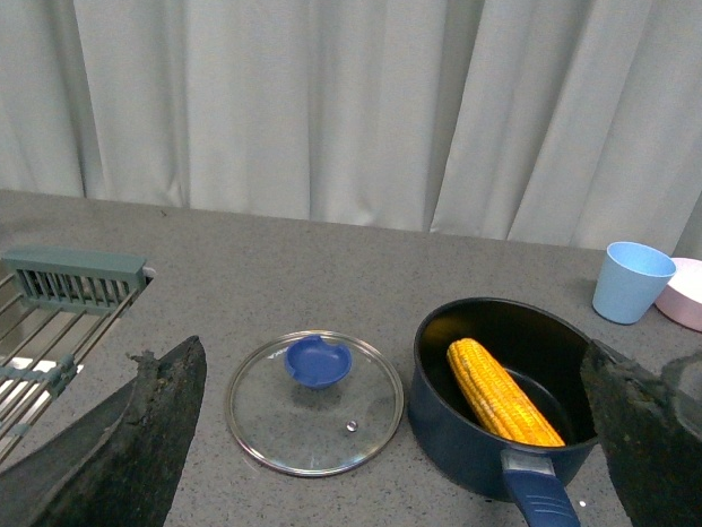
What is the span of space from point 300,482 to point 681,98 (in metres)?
0.66

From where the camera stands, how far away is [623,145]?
2.085 ft

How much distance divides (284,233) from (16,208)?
44.2 centimetres

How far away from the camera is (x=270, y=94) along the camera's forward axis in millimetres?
636

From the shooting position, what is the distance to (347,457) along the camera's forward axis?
38.1cm

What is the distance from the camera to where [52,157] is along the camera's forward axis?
0.73m

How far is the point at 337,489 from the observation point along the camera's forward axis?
359mm

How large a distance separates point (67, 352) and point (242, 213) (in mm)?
324

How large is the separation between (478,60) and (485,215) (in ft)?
0.76

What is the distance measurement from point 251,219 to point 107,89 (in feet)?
0.90

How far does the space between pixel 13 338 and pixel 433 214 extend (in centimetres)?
61.2

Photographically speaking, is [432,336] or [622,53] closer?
[432,336]

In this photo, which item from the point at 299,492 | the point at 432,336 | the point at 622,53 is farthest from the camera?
the point at 622,53

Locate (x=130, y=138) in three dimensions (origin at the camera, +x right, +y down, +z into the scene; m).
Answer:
(-0.339, -0.192, 0.692)

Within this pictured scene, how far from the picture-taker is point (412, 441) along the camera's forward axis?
40.1cm

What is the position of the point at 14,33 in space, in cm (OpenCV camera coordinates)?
(-46.5, -31.7, 62.1)

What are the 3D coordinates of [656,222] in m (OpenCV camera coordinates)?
(0.467, -0.063, 0.687)

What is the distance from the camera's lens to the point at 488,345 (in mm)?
459

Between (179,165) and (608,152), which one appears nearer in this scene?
(608,152)

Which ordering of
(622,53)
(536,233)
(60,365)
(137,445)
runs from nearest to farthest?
1. (137,445)
2. (60,365)
3. (622,53)
4. (536,233)

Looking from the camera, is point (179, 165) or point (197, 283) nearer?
point (197, 283)

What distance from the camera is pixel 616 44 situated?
21.81 inches

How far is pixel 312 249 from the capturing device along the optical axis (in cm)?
66.5
